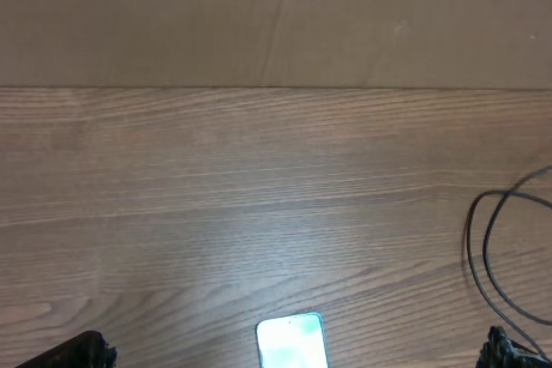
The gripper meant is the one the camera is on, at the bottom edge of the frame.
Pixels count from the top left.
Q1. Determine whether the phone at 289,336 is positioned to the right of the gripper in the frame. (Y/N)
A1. N

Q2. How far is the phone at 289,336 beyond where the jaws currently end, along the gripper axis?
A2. For the fingertips to be even with the phone at 289,336, the arm must advance 26.7 cm.

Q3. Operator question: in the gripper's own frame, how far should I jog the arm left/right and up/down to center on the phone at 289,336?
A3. The in-plane displacement from the gripper axis to the phone at 289,336 amounts to 1.2 cm to the left and 24.5 cm down.

